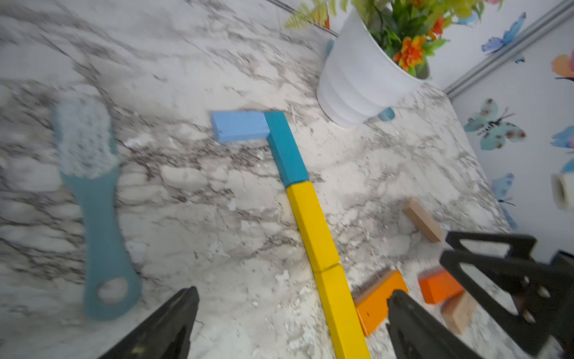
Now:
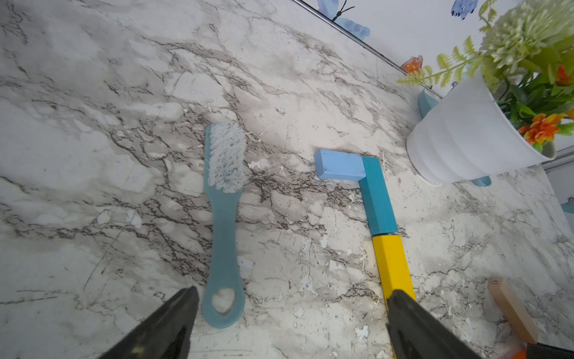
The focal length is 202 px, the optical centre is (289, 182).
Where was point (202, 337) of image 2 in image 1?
[91, 335]
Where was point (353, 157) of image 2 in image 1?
[254, 114]
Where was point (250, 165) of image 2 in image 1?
[127, 143]
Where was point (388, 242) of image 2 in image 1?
[299, 189]
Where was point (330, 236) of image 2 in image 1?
[239, 198]
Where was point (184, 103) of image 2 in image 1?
[12, 83]
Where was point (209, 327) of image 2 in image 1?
[97, 323]
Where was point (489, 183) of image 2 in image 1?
[393, 116]
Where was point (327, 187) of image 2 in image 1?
[231, 150]
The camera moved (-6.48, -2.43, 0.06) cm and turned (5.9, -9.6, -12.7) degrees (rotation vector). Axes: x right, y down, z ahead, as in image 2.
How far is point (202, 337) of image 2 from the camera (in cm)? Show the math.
Match in image 1: (91, 335)
Lens distortion: small, but non-square pixels can throw off triangulation
Estimated depth ~ 14.4 cm
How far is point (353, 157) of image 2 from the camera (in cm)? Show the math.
Match in image 1: (254, 114)
Lens distortion: small
Corrected for the turn = (254, 114) rotated by (-5.9, 9.6, 12.7) degrees = (301, 135)
Shift in x = 301 - 353 = -52 px
Pixels from centre = 301 - 289 = 12 px
Depth = (focal length * move right - pixels from centre * move ahead) / shift = (202 * (-6.48) - 12 * 0.06) / (-52) = (-1308.96 - 0.72) / (-52) = -1309.68 / (-52) = 25.2 cm
